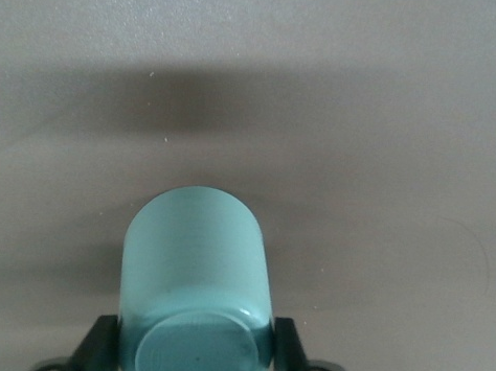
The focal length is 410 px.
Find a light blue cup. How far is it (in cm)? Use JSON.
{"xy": [196, 306], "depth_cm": 13.8}
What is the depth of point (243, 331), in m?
0.141
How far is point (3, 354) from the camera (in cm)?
22.7
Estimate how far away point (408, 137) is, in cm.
20.6
